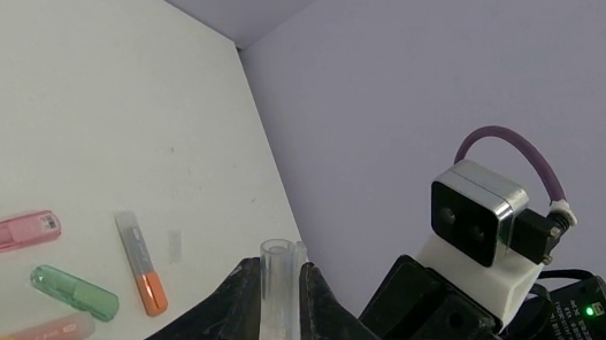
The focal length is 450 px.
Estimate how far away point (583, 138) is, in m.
0.680
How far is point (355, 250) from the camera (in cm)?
84.9
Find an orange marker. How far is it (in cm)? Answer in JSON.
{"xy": [151, 288], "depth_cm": 47.9}
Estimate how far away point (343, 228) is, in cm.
86.0
